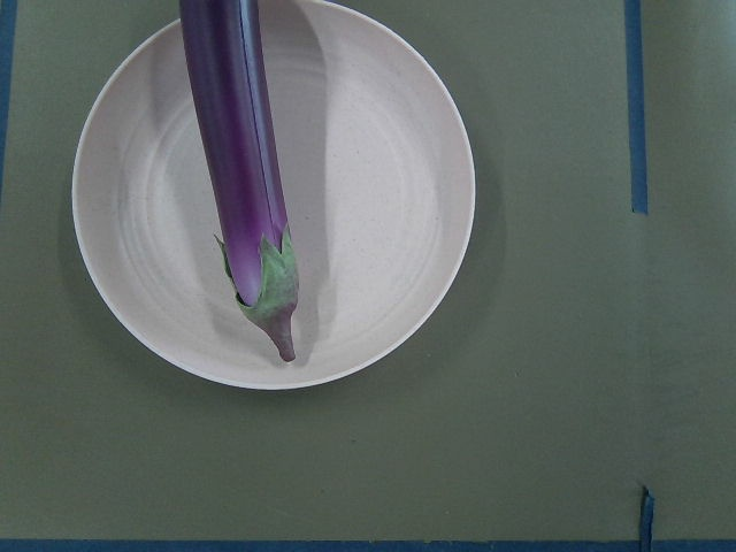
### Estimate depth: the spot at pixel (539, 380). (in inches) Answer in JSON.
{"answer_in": 12.8}

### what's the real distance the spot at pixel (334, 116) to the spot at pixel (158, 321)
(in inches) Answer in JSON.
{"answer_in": 6.4}

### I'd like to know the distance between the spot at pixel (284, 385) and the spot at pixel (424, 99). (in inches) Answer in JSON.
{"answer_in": 7.3}

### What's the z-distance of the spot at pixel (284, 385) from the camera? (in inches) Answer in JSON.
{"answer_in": 11.5}

